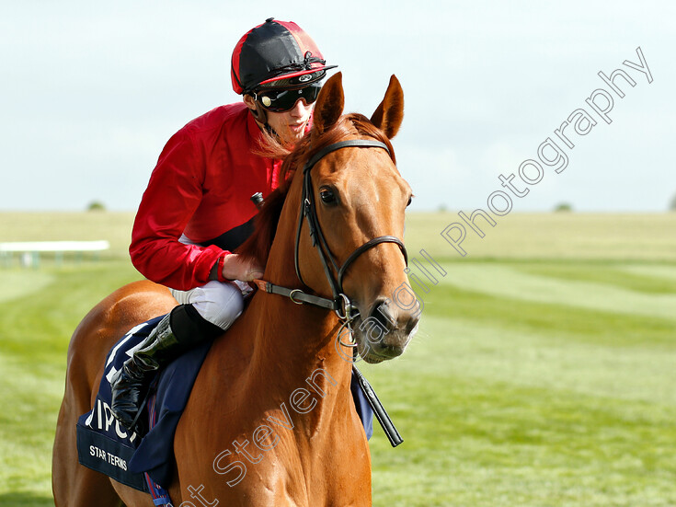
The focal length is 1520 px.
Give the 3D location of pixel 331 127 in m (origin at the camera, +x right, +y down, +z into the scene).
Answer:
(-0.02, -0.45, 5.47)

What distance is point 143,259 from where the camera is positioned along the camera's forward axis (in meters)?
6.29

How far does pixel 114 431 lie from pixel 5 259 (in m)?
57.5

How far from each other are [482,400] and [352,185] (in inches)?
632

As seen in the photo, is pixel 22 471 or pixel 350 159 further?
pixel 22 471

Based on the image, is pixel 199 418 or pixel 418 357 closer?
pixel 199 418

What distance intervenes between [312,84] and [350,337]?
120cm

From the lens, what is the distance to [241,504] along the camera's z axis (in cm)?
544

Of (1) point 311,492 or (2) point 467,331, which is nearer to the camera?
(1) point 311,492

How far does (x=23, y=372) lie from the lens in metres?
23.3

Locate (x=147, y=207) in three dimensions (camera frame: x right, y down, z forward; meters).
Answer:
(-0.81, -0.19, 6.43)

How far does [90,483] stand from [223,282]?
2398 millimetres

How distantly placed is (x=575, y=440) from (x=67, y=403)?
30.5ft

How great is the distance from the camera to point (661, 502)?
515 inches

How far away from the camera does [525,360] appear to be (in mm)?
25773

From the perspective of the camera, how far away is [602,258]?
2794 inches

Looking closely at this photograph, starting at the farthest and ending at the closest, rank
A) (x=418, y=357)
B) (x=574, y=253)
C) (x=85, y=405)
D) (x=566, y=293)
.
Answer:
(x=574, y=253), (x=566, y=293), (x=418, y=357), (x=85, y=405)

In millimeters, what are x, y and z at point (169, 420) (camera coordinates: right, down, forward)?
(-680, 672, 6138)

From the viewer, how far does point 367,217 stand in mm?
4898

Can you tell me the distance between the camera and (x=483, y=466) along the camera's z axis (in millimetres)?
15232

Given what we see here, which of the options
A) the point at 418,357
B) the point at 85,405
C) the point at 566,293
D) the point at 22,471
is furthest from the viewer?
the point at 566,293

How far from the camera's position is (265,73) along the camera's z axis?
6280 millimetres

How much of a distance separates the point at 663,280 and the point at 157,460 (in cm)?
4380
